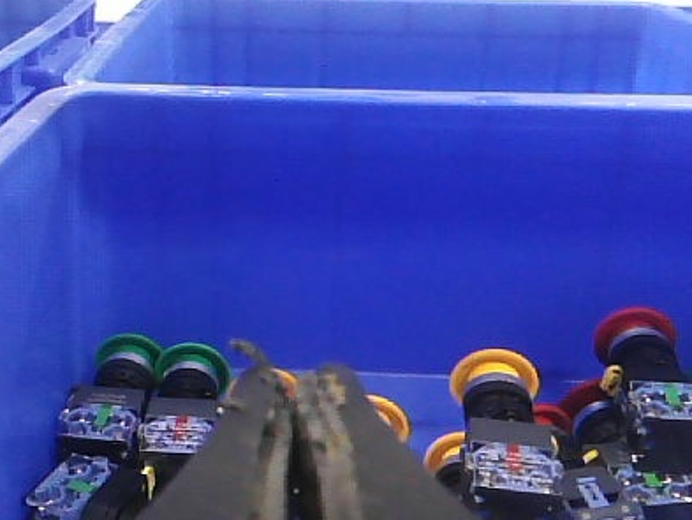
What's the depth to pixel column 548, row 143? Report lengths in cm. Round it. 43 cm.
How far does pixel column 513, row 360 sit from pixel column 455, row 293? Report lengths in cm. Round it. 8 cm.
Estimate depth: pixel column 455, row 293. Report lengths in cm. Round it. 46 cm.
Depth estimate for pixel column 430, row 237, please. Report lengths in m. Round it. 0.45 m.
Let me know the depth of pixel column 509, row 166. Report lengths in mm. 432 mm.
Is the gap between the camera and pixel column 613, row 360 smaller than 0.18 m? No.
